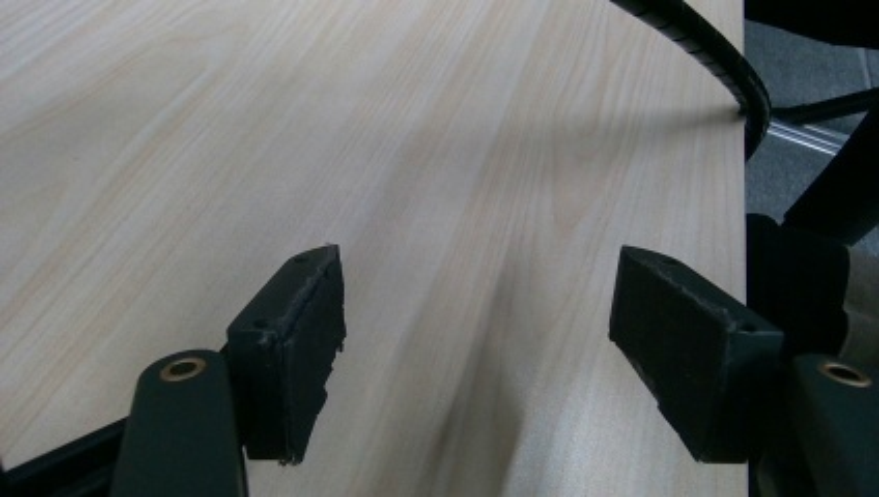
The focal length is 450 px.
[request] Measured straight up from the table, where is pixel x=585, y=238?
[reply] 0.00 meters
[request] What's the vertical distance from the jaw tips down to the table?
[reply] 0.04 meters
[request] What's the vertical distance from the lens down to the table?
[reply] 0.14 meters
